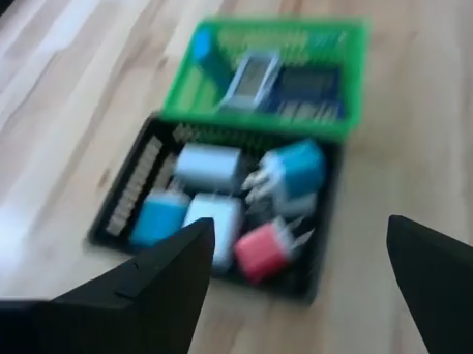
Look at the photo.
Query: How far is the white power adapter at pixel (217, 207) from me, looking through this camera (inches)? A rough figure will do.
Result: 10
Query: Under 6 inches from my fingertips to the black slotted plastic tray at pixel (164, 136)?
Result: no
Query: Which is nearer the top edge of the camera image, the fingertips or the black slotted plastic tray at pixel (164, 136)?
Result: the black slotted plastic tray at pixel (164, 136)
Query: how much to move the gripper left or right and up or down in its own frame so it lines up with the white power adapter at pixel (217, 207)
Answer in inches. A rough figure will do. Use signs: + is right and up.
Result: (-2, -2)
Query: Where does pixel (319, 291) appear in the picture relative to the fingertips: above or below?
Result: below
